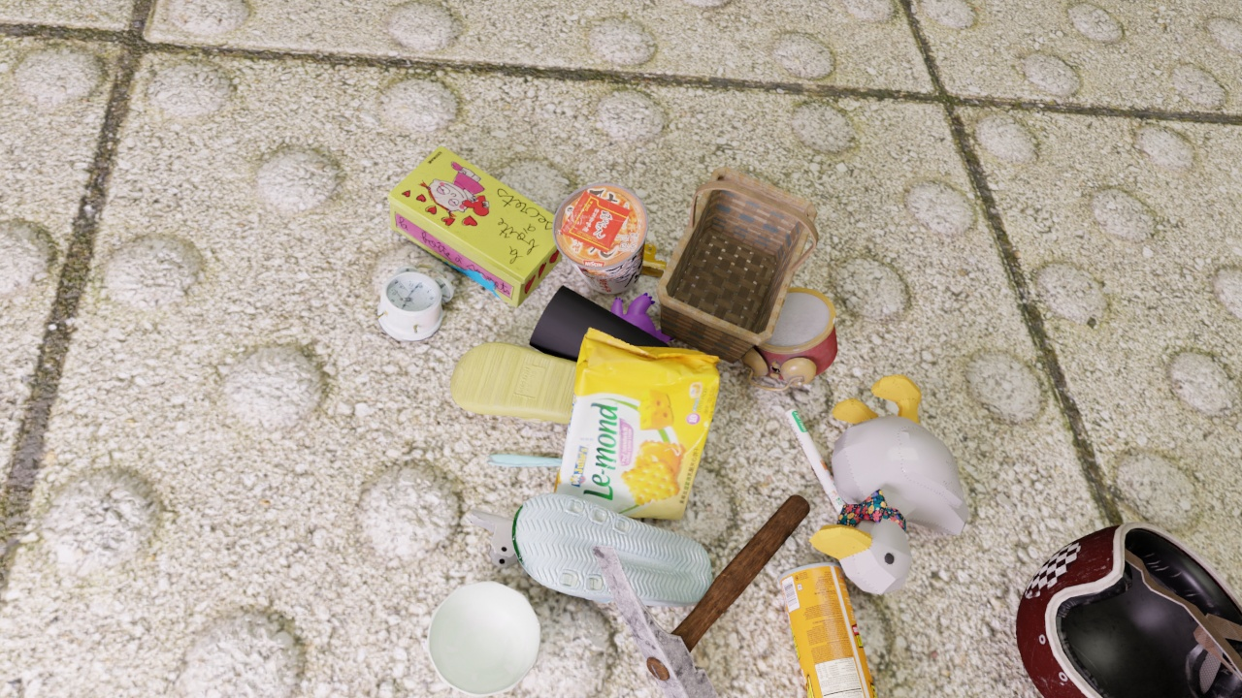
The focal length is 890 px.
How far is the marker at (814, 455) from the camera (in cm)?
114.7
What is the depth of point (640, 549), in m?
0.97
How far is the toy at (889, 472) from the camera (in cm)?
106.7
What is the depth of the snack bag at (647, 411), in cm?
101.2
